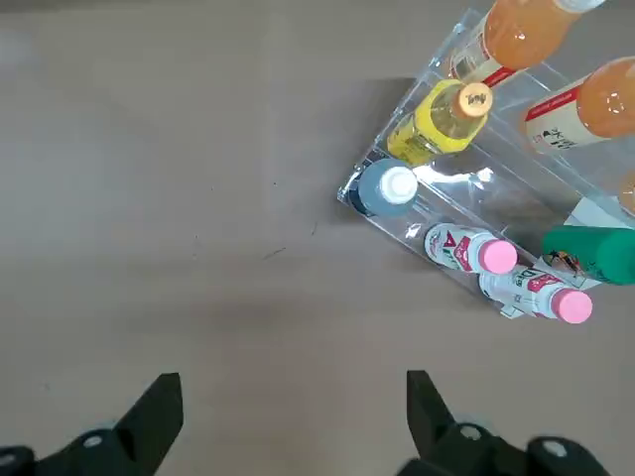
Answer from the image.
The span of the cap seen at x=497, y=255 from edge to edge is four centimetres.
In the real scene, the cap seen at x=497, y=255 and the blue bottle seen at x=384, y=190 are separated by fifteen centimetres, point to point.
In this image, the depth of the cap seen at x=497, y=255 is roughly forty-four centimetres.
